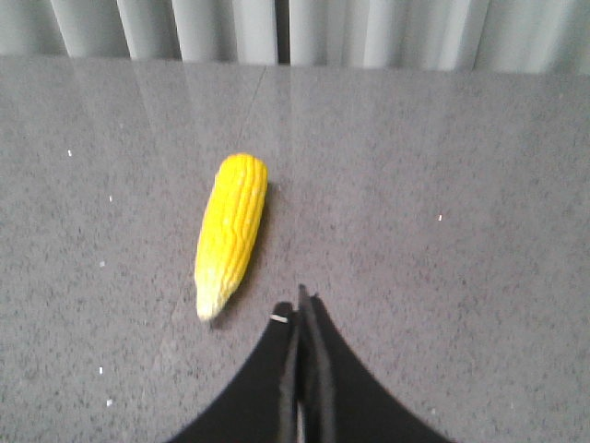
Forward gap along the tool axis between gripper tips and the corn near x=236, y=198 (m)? 0.283 meters.
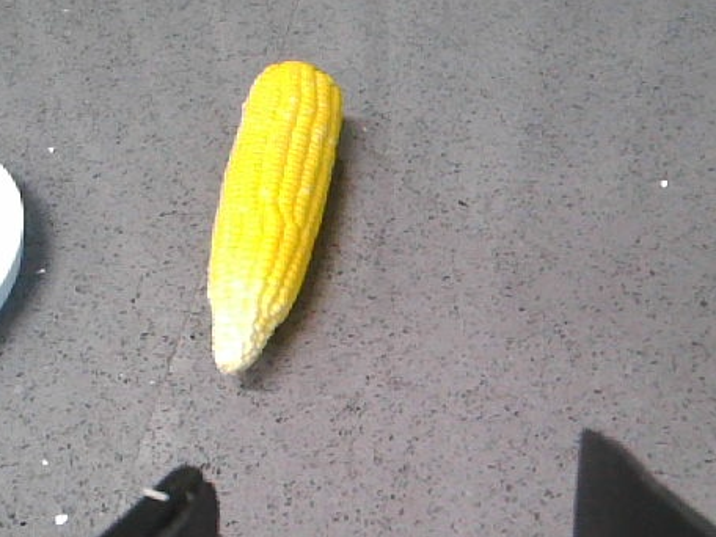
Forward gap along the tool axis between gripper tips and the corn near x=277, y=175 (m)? 0.255 meters.
